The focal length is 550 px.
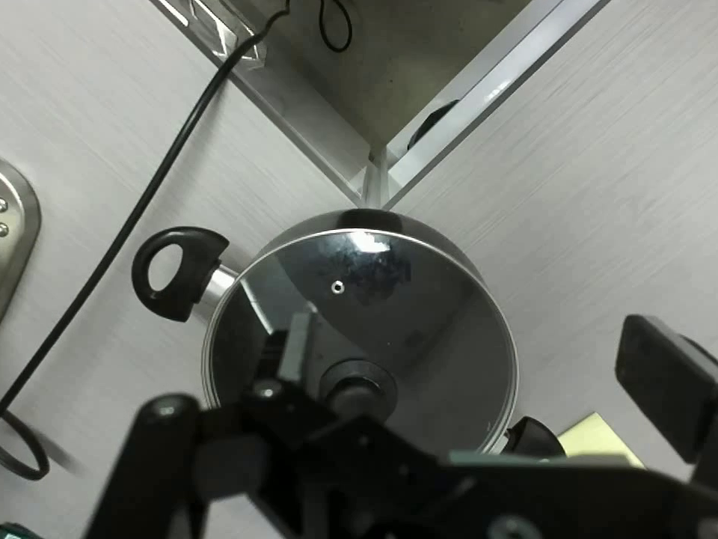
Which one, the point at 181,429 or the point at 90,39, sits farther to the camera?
the point at 90,39

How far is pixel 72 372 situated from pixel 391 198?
37.5cm

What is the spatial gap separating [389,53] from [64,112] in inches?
37.23

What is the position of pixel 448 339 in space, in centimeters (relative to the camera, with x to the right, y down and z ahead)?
(6.6, 5.2, 40.5)

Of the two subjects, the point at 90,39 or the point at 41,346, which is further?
the point at 41,346

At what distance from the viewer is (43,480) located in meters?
0.624

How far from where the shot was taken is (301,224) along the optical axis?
44.8cm

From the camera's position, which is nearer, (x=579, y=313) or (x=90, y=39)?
(x=90, y=39)

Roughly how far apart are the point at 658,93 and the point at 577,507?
46.3 cm

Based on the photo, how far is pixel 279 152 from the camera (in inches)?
18.86

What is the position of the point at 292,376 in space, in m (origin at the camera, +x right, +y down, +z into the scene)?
(-0.015, 0.024, 0.122)

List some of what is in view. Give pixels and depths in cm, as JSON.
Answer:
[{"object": "knob", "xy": [358, 385], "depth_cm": 38.1}, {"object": "lid", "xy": [422, 314], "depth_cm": 39.8}]

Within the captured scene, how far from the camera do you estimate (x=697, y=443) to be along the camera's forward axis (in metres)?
0.126

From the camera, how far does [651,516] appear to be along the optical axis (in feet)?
0.278

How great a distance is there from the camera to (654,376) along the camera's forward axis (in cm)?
14.2

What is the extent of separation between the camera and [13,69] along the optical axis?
18.52 inches

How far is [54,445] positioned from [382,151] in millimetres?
954

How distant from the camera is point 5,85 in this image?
475mm
